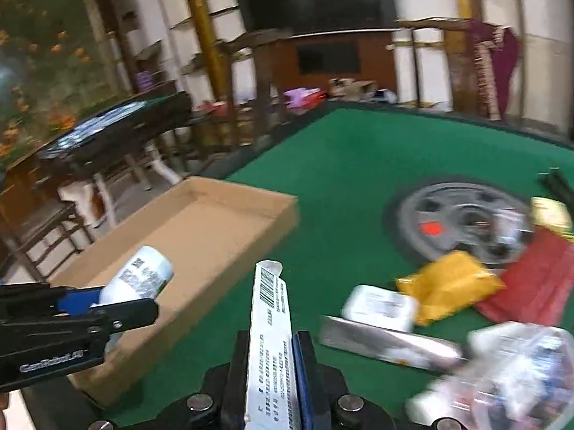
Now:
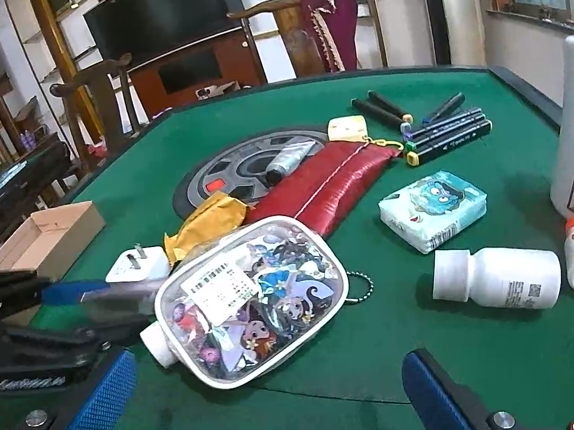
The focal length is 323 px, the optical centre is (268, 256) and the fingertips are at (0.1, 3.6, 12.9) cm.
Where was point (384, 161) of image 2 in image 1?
out of view
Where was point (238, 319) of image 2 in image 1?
[527, 416]
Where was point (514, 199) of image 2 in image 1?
out of view
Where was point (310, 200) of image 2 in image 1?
[546, 298]
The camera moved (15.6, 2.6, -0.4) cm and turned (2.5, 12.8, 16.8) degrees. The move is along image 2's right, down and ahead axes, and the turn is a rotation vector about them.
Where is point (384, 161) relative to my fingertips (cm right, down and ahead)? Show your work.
Same point in image 1: out of view, so can't triangulate
Depth: about 28.1 cm
Right of the camera: about 10.9 cm
Down from the camera: about -9.0 cm
From the fingertips = (right, down, depth) - fingertips = (10.9, -9.0, 28.1) - (0.1, 3.6, 12.9) = (10.8, -12.6, 15.2) cm
Between the fingers? no
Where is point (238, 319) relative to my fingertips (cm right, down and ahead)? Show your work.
Same point in image 1: (527, 416)
Lens distortion: too large to triangulate
Depth: about 15.9 cm
Right of the camera = (x - centre x) * depth / focal length = (238 - 268) * 15.9 / 323 = -1.5 cm
Down from the camera = (y - centre y) * depth / focal length = (319 - 256) * 15.9 / 323 = 3.1 cm
From the fingertips = (right, down, depth) - fingertips = (-1.5, 3.1, 15.9) - (0.1, 3.6, 12.9) = (-1.6, -0.5, 3.0) cm
Between the fingers? no
